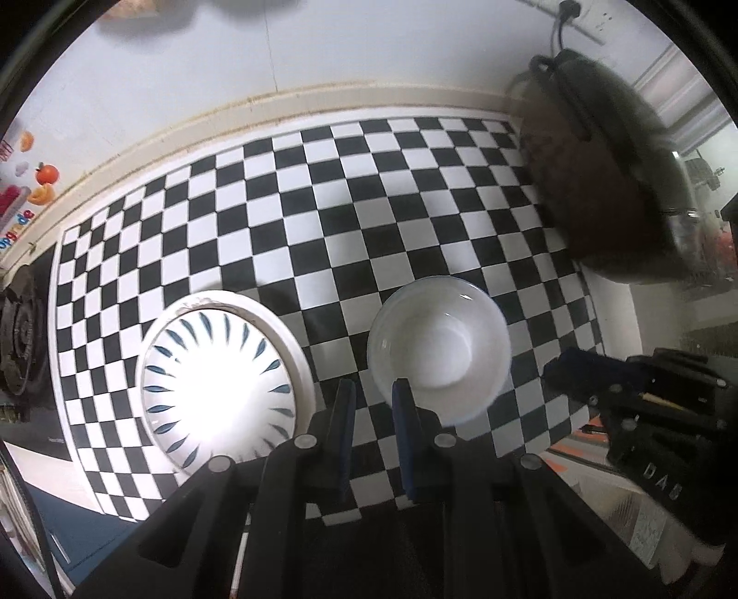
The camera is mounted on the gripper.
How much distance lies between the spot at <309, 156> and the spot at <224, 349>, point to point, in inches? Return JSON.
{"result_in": 10.9}

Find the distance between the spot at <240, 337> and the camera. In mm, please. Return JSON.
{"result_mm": 260}

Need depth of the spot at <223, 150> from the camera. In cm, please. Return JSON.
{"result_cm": 34.1}

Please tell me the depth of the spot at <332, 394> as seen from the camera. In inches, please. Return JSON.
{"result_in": 11.5}

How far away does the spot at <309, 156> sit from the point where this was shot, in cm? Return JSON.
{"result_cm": 35.0}

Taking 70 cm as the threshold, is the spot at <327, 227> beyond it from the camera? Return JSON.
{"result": false}

